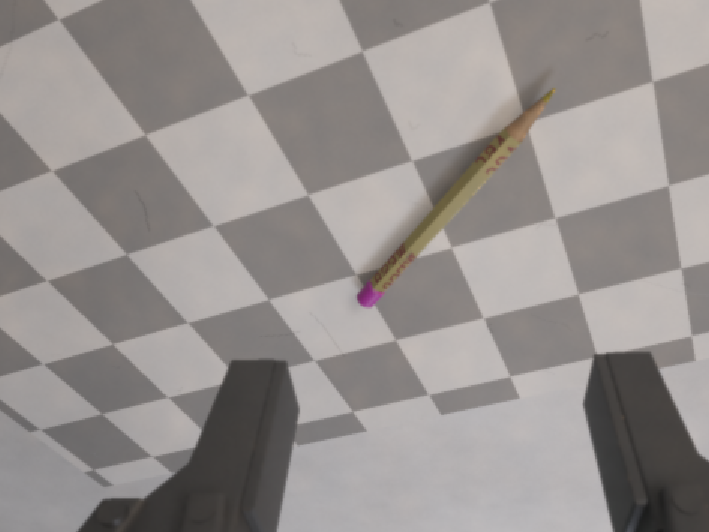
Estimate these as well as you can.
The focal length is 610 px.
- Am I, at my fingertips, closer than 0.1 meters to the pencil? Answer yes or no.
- Yes
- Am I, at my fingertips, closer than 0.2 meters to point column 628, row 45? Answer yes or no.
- Yes
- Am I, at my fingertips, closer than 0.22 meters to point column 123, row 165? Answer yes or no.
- Yes
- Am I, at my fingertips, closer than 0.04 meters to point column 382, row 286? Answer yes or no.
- No
